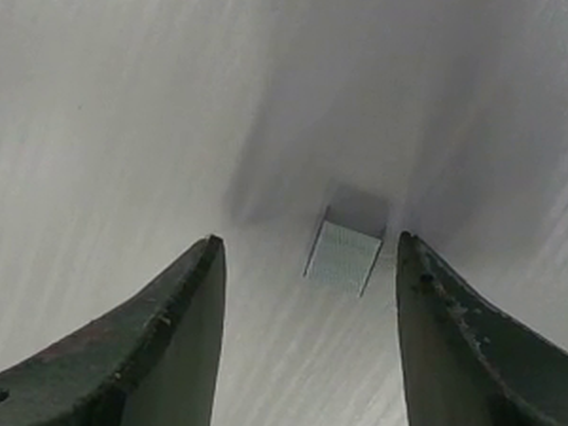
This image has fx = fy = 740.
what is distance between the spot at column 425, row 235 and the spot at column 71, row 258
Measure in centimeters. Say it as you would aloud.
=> eight centimetres
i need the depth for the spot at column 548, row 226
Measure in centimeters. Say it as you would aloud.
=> fourteen centimetres
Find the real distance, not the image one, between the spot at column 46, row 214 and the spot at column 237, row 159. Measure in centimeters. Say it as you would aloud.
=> five centimetres
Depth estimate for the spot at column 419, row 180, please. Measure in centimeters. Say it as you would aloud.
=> fourteen centimetres
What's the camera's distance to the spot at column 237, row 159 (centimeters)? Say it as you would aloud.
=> fifteen centimetres
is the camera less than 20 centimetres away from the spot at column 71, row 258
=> yep
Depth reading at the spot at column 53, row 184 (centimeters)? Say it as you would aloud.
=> sixteen centimetres
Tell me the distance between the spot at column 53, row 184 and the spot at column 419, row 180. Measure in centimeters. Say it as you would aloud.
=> eight centimetres
